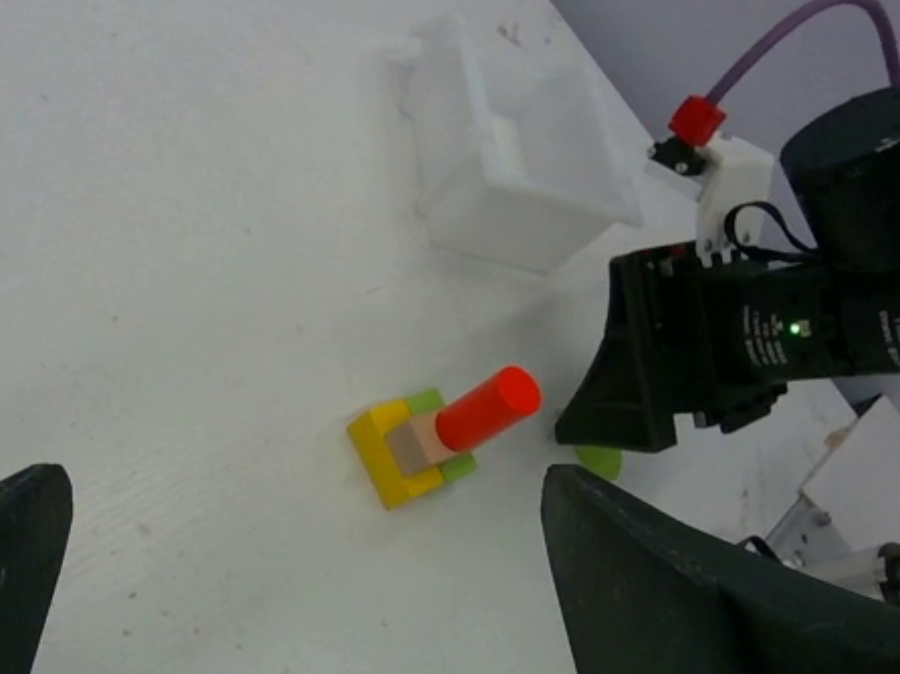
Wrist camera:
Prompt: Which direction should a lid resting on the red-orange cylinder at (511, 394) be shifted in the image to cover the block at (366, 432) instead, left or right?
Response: Left.

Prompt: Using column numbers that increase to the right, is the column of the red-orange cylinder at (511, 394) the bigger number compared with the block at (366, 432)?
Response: Yes.

